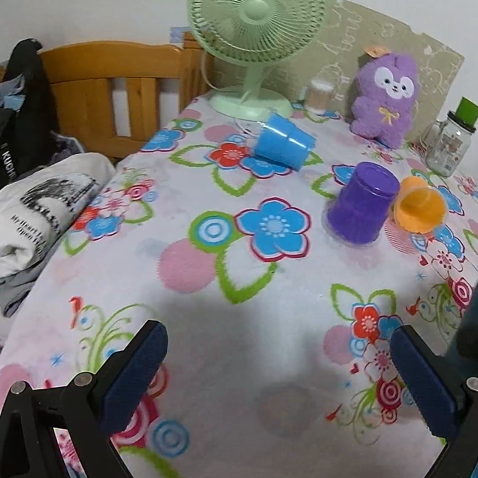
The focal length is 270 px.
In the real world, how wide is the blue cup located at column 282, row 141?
72 millimeters

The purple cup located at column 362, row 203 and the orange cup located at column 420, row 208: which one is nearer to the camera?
the purple cup

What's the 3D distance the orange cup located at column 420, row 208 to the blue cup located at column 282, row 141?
221 millimeters

